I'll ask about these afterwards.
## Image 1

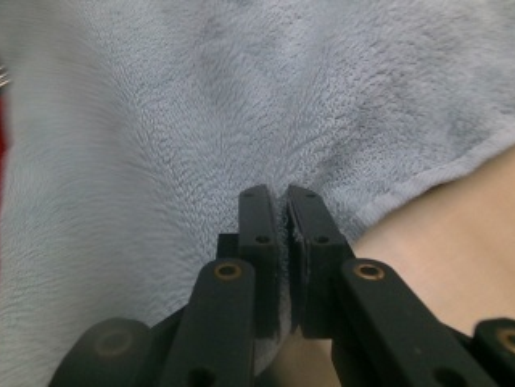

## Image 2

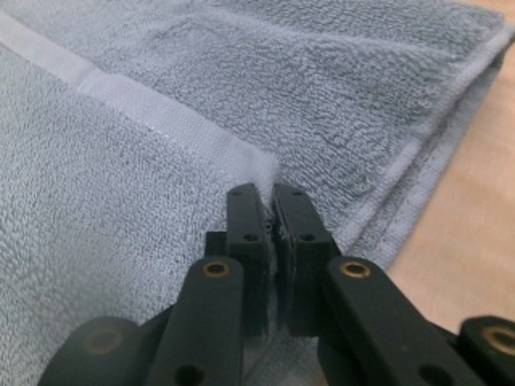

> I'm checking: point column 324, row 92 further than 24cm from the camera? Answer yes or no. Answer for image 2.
No.
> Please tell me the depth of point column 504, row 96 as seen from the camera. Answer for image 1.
About 13.6cm.
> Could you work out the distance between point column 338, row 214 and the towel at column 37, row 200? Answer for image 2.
About 11.5cm.
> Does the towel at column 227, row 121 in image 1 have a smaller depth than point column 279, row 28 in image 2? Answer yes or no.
Yes.
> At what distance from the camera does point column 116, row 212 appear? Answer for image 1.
About 13.2cm.
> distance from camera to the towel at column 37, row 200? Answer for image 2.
About 13.3cm.
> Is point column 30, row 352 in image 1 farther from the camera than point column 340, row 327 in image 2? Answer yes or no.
Yes.
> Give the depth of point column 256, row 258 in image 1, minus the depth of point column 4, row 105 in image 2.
-9.4cm.
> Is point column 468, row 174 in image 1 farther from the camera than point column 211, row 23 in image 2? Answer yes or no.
No.
